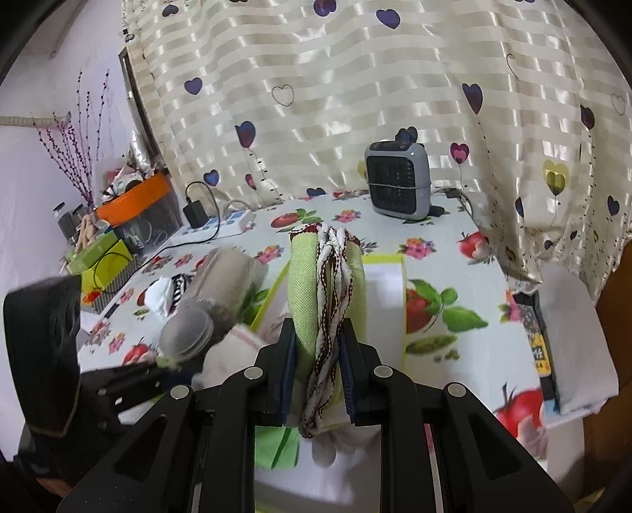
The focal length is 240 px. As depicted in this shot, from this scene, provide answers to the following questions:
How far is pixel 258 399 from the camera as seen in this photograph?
0.232 ft

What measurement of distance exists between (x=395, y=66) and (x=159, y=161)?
0.701 m

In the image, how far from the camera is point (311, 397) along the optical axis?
10.2 cm

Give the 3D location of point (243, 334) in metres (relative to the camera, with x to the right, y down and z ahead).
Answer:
(-0.046, 0.046, 0.151)

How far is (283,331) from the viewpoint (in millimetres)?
108

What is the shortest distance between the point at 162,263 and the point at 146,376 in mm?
498

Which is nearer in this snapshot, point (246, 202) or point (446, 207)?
point (446, 207)

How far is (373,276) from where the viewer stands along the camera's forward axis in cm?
29.8

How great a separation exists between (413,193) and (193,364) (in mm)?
382

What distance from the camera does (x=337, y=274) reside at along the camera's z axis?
114 mm

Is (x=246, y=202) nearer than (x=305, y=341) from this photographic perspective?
No

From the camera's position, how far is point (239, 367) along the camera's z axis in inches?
5.45

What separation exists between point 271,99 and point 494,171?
0.483 m

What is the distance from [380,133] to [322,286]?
1.520ft

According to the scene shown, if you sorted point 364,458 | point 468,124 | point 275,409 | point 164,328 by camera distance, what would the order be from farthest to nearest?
point 468,124 > point 164,328 > point 364,458 > point 275,409

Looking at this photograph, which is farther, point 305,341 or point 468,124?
point 468,124

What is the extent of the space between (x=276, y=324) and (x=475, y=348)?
0.198 meters

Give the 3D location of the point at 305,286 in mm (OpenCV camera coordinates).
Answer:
(-4, 10, 113)

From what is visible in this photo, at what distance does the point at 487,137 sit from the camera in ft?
1.081

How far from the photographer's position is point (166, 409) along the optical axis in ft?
0.184

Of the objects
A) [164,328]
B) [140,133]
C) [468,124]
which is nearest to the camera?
[164,328]

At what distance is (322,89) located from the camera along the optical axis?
1.350 ft

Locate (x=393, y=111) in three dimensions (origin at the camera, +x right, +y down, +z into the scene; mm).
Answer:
(161, -314, 406)
